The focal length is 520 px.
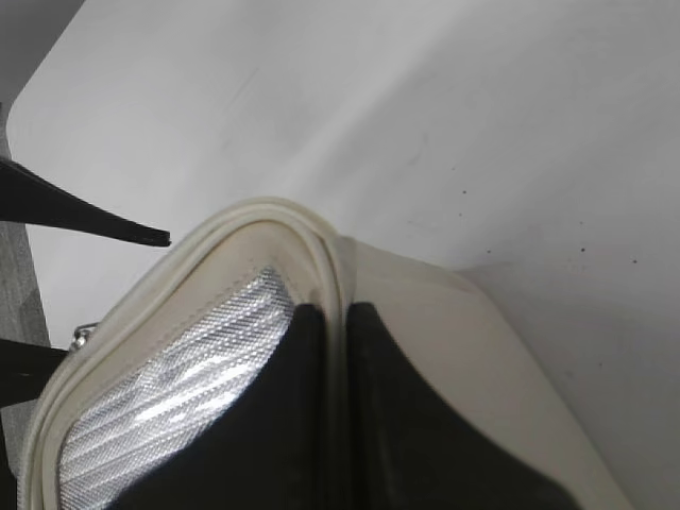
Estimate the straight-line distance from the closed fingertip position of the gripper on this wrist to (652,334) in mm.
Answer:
132

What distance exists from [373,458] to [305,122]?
263 mm

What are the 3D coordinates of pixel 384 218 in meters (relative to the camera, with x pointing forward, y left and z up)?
(0.265, -0.021, 0.009)

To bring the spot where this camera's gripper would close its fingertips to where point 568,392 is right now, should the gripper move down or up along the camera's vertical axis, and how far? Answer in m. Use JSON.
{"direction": "down", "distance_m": 0.035}

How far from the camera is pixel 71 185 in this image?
1.521ft

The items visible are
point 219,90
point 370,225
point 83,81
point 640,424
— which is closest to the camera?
point 640,424

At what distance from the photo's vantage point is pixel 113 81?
0.454 metres

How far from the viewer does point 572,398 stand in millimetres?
200

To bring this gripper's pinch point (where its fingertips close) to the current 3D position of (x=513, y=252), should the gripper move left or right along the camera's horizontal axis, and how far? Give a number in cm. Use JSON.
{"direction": "right", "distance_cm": 7.4}

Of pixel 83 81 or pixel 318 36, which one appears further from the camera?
pixel 83 81

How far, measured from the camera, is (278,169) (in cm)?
31.6

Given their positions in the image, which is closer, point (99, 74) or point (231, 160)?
point (231, 160)

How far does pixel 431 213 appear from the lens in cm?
24.9

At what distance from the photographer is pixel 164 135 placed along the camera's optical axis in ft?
1.292

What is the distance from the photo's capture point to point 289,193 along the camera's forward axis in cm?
30.7

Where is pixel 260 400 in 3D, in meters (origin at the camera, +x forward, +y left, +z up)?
(0.080, 0.012, -0.025)

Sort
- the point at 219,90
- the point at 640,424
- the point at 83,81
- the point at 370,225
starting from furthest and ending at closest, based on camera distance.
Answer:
the point at 83,81, the point at 219,90, the point at 370,225, the point at 640,424

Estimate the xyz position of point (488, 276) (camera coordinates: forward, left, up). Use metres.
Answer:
(0.228, -0.064, -0.018)

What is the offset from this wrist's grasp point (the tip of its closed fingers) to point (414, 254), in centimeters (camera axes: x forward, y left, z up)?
(13.0, -3.6, 1.6)

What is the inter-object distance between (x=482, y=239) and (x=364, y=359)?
6.08 inches

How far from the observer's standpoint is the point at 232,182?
0.339m

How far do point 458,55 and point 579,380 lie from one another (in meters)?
0.158

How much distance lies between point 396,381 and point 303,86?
261mm

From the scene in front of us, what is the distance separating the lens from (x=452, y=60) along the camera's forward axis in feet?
0.847

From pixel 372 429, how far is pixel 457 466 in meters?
0.014

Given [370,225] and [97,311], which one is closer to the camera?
[370,225]

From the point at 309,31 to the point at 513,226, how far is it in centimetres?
18.1
